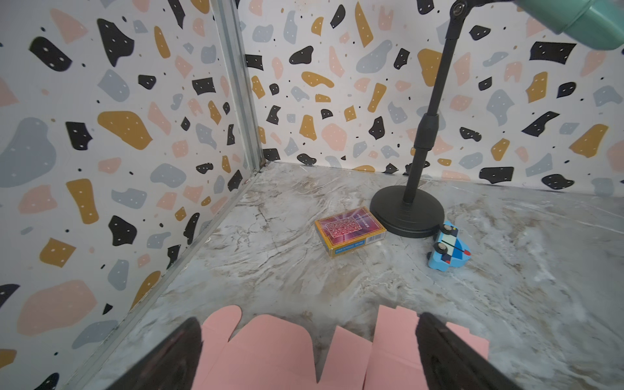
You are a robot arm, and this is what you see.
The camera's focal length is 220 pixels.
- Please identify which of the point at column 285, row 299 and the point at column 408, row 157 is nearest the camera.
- the point at column 285, row 299
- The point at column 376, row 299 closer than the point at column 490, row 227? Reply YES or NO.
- YES
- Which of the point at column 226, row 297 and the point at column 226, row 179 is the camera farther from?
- the point at column 226, row 179
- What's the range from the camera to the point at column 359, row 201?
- around 39.9 centimetres
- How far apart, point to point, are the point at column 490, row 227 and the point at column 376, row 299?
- around 22.7 centimetres
